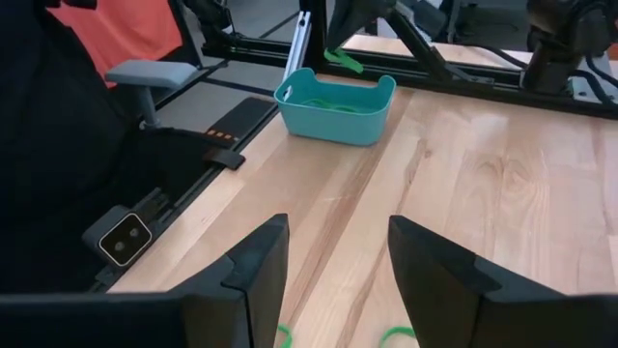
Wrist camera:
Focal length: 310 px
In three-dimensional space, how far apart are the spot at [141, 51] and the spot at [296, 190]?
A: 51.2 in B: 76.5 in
B
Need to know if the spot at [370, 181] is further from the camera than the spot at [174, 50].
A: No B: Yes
A
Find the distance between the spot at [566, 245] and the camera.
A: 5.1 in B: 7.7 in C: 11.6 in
C
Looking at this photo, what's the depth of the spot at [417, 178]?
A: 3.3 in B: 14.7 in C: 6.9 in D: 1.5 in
B
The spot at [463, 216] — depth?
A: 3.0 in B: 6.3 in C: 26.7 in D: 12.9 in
D
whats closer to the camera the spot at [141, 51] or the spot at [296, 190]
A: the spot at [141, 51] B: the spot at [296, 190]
B
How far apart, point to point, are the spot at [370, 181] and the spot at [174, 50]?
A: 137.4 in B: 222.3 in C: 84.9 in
C
